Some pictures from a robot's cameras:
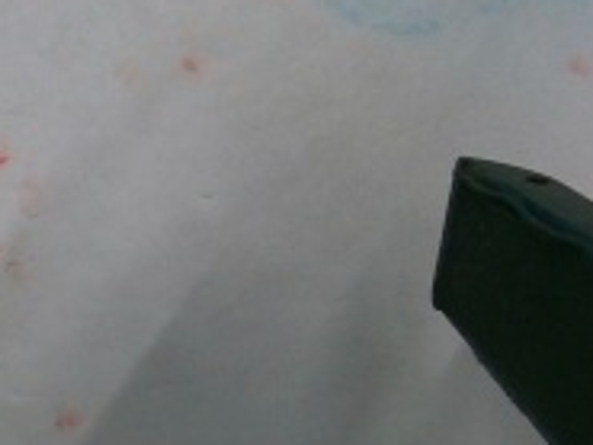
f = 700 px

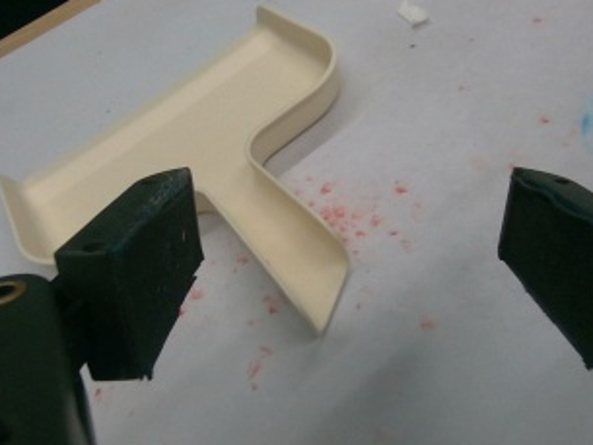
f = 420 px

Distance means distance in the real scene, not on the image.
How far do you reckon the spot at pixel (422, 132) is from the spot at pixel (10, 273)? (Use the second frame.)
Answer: 0.206 m
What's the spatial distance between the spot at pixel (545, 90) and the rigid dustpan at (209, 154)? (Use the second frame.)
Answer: 0.163 m
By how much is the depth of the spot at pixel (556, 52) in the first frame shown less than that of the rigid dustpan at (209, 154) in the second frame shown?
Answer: 0.083 m
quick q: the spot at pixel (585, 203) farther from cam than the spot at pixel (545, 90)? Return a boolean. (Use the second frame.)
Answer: false
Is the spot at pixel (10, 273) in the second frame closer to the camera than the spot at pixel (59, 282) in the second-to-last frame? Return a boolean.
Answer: false
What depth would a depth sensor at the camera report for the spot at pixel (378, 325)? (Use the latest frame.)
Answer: 0.146 m
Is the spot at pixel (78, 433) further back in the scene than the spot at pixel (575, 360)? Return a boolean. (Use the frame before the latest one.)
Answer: true
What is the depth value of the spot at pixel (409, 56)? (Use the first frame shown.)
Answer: 0.140 m
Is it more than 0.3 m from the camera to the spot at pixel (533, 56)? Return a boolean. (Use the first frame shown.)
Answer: false
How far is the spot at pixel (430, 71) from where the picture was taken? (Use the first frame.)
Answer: 0.138 m
